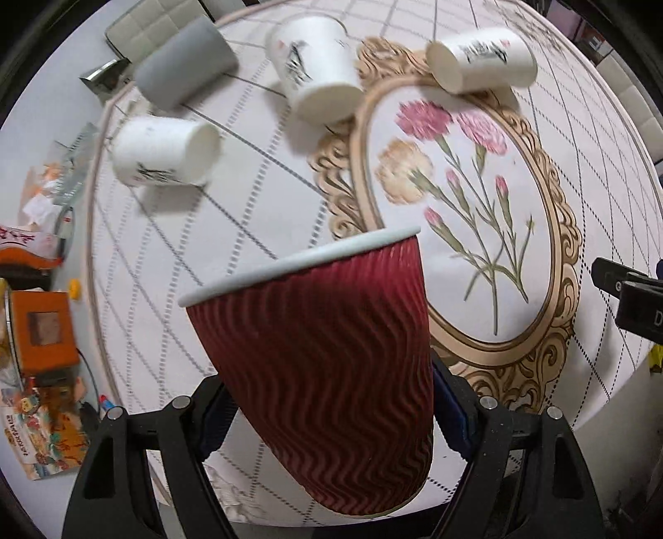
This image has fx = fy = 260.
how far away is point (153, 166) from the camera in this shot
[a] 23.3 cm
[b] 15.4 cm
[b]
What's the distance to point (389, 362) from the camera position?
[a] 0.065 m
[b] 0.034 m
[a]
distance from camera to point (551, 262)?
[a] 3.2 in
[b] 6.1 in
[b]
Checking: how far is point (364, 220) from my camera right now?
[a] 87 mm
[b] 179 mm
[b]
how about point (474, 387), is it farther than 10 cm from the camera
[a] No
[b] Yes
[b]
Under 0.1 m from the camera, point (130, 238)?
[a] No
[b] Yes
[a]
